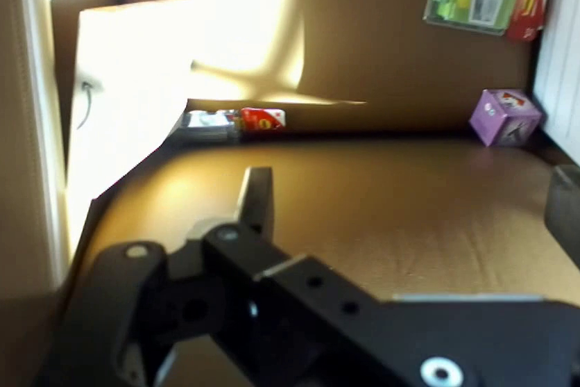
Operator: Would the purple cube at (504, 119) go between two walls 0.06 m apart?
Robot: no
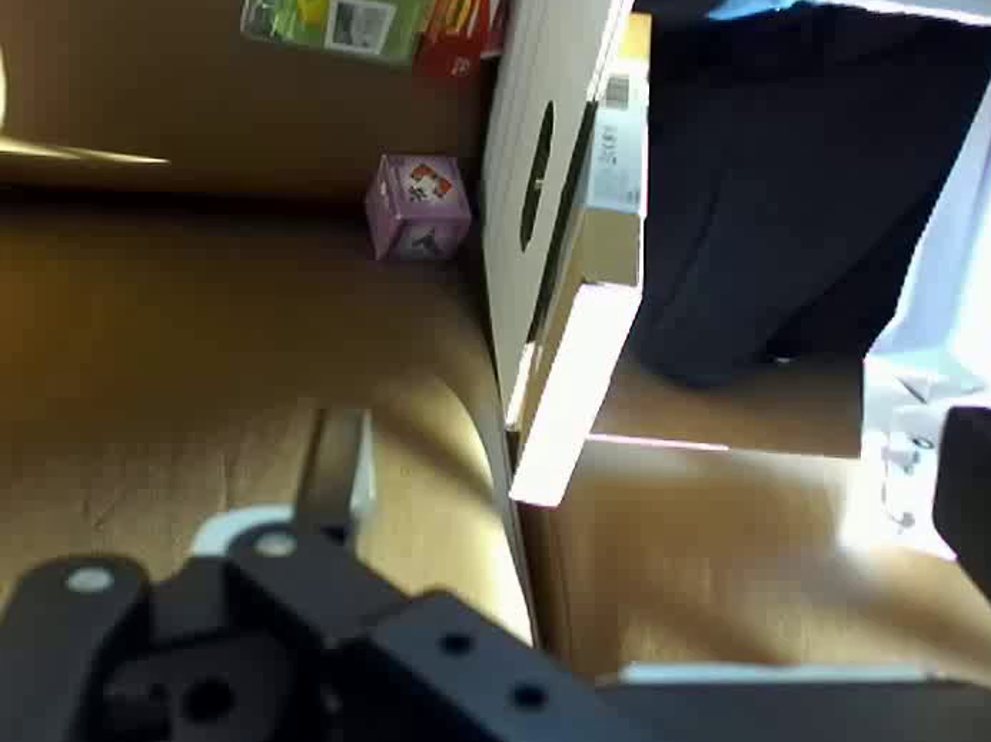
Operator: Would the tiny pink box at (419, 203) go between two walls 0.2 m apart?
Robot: yes
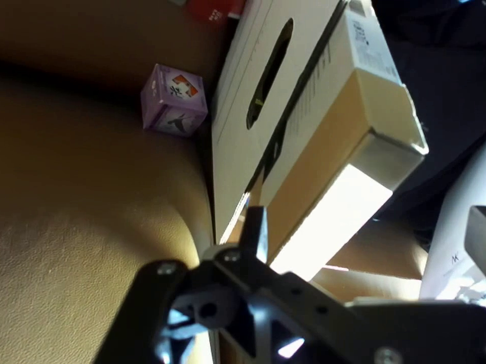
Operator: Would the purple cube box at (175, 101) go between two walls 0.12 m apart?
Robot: yes
